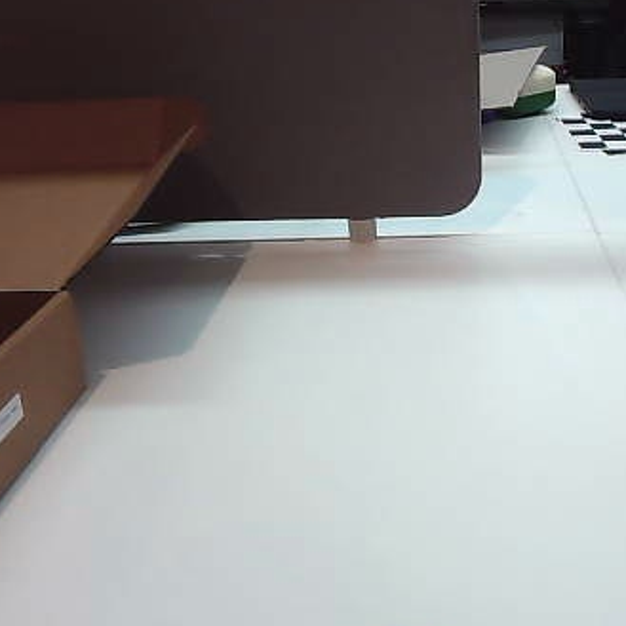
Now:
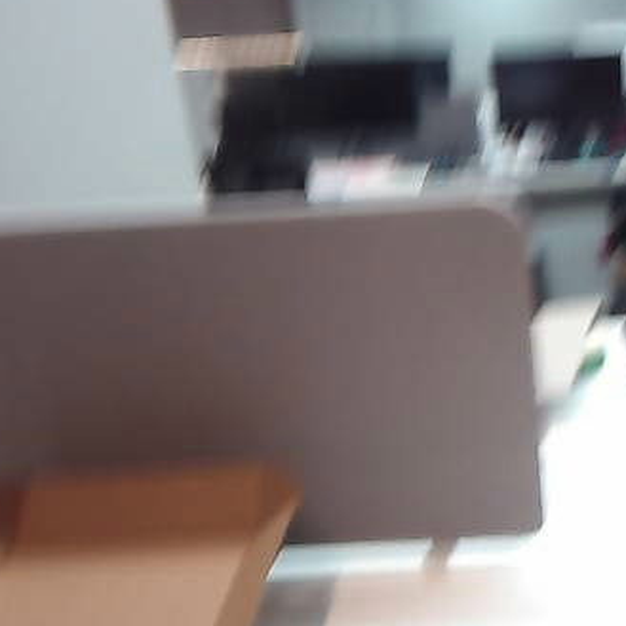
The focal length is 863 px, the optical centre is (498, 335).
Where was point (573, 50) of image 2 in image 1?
out of view
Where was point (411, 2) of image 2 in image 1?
out of view
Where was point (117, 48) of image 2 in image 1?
out of view
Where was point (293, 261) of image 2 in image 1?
out of view
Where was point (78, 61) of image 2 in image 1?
out of view
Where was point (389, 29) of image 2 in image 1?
out of view
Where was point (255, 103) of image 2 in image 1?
out of view
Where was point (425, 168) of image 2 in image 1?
out of view
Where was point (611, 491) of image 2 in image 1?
[546, 194]
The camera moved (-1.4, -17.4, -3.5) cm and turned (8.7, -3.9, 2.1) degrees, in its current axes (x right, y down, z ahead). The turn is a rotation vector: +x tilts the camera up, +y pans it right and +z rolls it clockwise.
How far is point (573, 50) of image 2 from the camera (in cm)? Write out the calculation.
Match in image 1: out of view, so can't triangulate
Depth by eye: about 367.6 cm
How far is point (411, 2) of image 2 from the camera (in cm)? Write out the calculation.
Match in image 1: out of view, so can't triangulate
Depth by eye: about 480.4 cm
